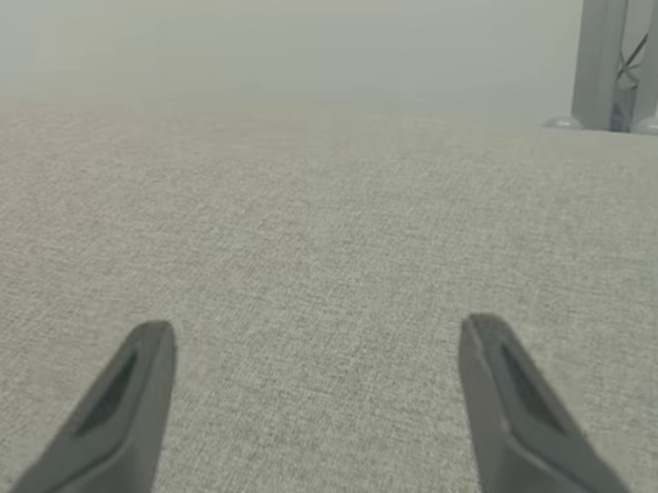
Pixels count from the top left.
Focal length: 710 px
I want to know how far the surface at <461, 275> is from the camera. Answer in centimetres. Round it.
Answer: 25 centimetres.
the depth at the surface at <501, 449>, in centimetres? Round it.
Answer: 9 centimetres.
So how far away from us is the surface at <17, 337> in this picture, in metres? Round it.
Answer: 0.25 metres.
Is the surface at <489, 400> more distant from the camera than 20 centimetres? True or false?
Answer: False.
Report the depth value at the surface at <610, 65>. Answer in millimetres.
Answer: 614 millimetres.
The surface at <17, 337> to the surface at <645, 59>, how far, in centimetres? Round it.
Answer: 55 centimetres.
